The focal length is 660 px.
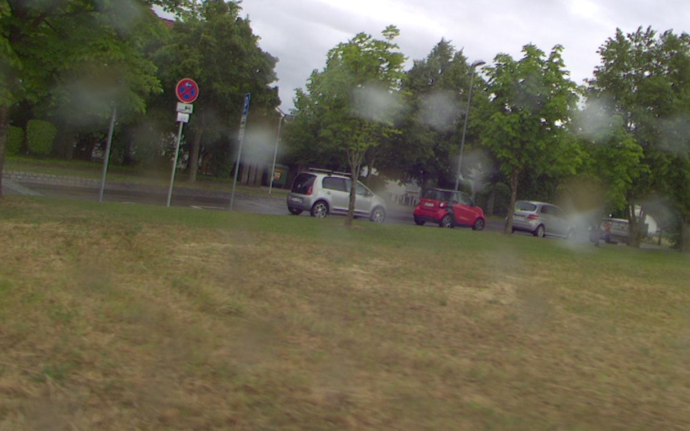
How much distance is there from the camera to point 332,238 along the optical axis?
14.4 metres

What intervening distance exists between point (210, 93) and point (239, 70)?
4.55 feet

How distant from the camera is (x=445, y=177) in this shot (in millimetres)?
42621

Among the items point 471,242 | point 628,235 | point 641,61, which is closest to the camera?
point 471,242

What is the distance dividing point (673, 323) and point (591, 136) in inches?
865

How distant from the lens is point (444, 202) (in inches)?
996

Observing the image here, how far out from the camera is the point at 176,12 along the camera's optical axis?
13.0 meters

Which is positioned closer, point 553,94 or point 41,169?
point 553,94

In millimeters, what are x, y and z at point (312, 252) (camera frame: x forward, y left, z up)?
(10812, 503, -569)

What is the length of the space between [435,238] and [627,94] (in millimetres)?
15129

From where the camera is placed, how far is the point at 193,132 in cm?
3197

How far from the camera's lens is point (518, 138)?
74.8ft

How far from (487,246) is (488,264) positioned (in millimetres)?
5256

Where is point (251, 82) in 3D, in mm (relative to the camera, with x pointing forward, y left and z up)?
(26324, 3643, 5116)

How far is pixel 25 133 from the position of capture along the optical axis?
33.0 m

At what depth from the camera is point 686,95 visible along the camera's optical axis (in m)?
27.2

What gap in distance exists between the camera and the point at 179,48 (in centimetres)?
2508

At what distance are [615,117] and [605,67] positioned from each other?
4.97 m

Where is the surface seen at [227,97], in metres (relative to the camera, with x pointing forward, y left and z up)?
(24.69, 4.28, 4.22)

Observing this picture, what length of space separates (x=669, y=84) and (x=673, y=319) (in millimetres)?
21537

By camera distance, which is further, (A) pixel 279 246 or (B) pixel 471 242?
(B) pixel 471 242

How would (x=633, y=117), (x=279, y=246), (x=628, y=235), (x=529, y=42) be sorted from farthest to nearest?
(x=628, y=235)
(x=633, y=117)
(x=529, y=42)
(x=279, y=246)
